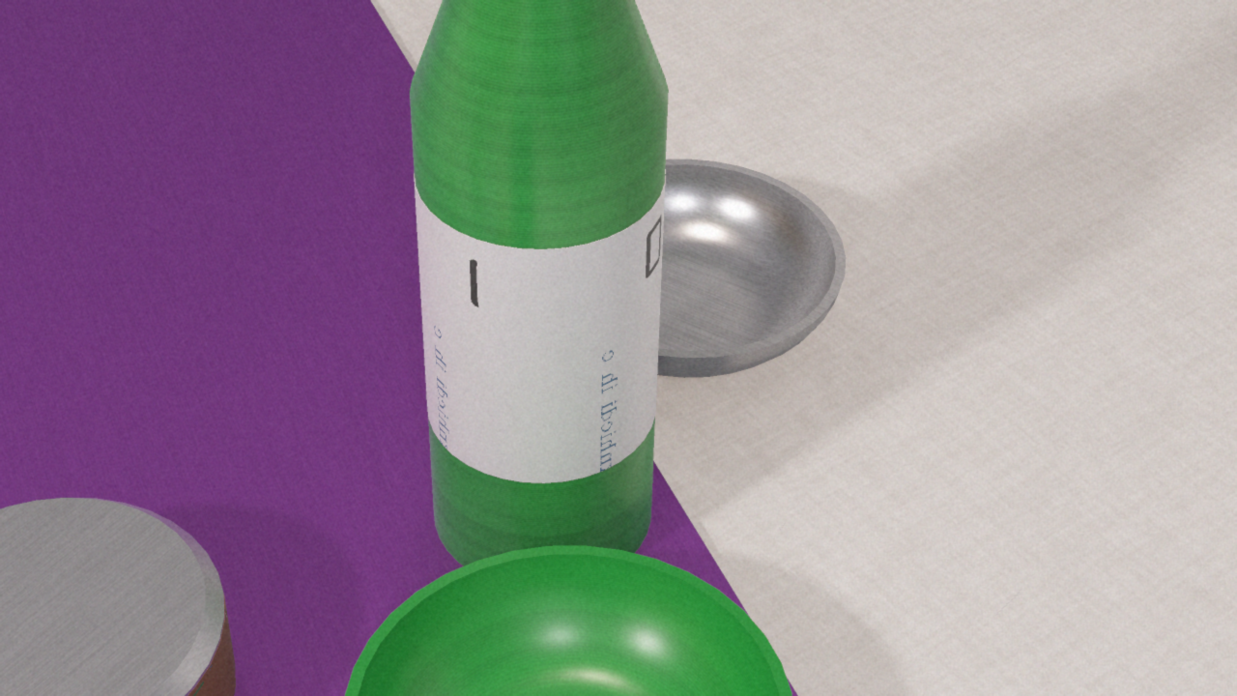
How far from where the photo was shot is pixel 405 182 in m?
0.68

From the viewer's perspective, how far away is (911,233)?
0.67 metres

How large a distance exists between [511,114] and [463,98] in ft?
0.04

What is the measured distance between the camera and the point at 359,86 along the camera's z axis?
726mm

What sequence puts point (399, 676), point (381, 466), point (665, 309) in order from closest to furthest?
point (399, 676), point (381, 466), point (665, 309)

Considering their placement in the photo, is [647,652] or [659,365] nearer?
[647,652]

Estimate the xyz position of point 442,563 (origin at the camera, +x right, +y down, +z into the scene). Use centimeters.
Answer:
(-4.7, 5.8, 55.7)

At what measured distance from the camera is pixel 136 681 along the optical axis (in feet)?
1.57

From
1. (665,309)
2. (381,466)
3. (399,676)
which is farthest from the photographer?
(665,309)

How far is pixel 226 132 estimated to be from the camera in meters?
0.70

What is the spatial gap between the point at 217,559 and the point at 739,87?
0.907ft

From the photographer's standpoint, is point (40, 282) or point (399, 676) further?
point (40, 282)

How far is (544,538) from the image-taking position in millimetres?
537

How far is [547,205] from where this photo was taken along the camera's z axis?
0.47 metres

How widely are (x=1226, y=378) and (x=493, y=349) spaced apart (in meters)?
0.25

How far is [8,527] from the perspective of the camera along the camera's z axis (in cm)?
51.6

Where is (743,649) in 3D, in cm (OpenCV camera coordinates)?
(3.0, 7.3, 50.5)

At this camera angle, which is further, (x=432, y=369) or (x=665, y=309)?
(x=665, y=309)

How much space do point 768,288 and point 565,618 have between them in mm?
155

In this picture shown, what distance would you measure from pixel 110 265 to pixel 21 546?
15.8 centimetres

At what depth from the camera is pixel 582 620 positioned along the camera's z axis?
0.53 m

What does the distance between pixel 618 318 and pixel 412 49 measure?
28.2cm

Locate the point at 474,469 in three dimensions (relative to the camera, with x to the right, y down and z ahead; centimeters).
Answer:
(-3.7, 3.1, 52.8)
